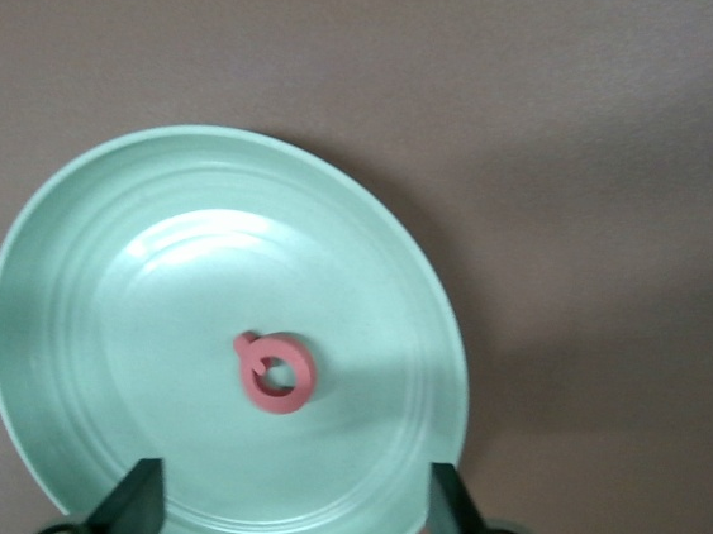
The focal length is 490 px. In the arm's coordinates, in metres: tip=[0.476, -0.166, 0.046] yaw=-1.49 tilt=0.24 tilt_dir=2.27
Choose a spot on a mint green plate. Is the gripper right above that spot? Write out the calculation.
Mint green plate: pixel (179, 239)
Where the gripper would land: (325, 425)
Offset right in the image ≈ -0.060 m
Offset up in the image ≈ 0.079 m
Image right, in the arm's axes = (cos(yaw), sin(yaw)) = (cos(-1.49), sin(-1.49)) = (0.081, -0.997)
Image up, in the arm's axes = (-sin(yaw), cos(yaw)) = (0.997, 0.081)
Move = offset right × image right + offset up × image up = -0.060 × (0.081, -0.997) + 0.079 × (0.997, 0.081) = (0.074, 0.066) m
Target = tip + move = (0.476, -0.166) + (0.074, 0.066) = (0.550, -0.100) m
Length of the move = √(0.074² + 0.066²) = 0.099 m
Lined up (within 0.02 m)? 0.099 ≥ 0.02, so no
